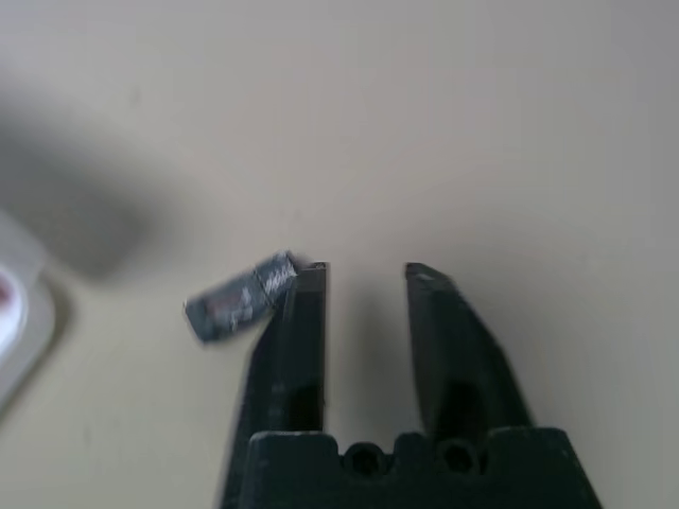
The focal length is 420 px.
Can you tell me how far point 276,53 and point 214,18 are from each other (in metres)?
0.033

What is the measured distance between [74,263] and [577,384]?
19.7cm

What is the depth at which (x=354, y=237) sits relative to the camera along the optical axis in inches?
6.55

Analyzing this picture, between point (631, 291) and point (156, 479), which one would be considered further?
point (631, 291)

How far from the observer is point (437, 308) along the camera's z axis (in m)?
0.100

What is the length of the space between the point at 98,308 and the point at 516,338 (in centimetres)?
15.8

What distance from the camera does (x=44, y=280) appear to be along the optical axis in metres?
0.155

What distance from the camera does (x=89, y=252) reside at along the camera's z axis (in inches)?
6.28

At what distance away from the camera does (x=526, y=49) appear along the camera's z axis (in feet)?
0.639

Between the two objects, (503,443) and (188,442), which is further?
(188,442)

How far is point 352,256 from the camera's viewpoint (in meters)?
0.164

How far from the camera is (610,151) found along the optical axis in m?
0.183

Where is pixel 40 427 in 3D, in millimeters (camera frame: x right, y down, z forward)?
(-100, 60, 142)

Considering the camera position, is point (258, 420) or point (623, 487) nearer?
point (258, 420)

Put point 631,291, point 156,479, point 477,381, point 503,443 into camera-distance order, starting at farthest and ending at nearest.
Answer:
point 631,291
point 156,479
point 477,381
point 503,443

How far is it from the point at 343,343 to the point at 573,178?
0.122 meters

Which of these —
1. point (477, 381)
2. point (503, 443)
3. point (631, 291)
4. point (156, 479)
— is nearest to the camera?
point (503, 443)

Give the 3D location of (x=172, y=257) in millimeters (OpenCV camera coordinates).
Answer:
(-62, 1, 161)

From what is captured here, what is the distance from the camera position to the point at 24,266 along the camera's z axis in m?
0.147

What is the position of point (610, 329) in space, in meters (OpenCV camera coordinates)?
(0.109, 0.030, 0.162)

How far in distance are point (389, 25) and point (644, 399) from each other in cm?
19.0

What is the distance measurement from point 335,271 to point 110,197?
0.311 ft

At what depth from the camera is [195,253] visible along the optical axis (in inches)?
6.36
